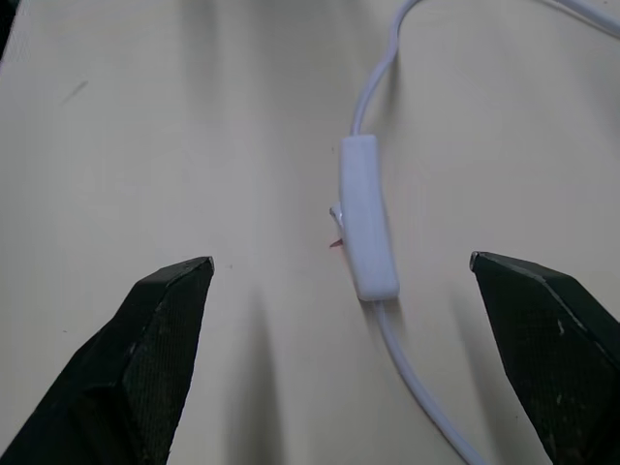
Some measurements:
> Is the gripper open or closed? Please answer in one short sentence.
The gripper is open.
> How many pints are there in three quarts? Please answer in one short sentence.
There are six pints in three quarts.
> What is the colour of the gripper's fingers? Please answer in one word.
Black
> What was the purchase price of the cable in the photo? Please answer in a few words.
Cannot tell from the photo.
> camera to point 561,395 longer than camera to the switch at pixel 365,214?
No
